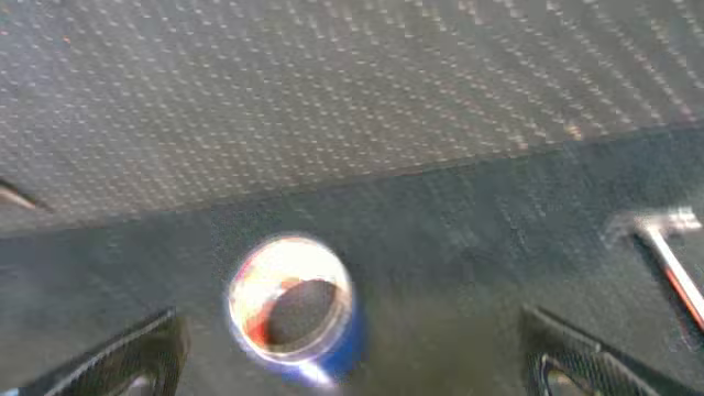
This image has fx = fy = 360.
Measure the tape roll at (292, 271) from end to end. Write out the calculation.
Real span: about 10.9 cm
Endpoints: (238, 271), (361, 345)
Apparent span = sqrt((361 - 238)^2 + (345 - 271)^2) = 144 px
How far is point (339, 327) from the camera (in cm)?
23.3
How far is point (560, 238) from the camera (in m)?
0.296
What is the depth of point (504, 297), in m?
0.275
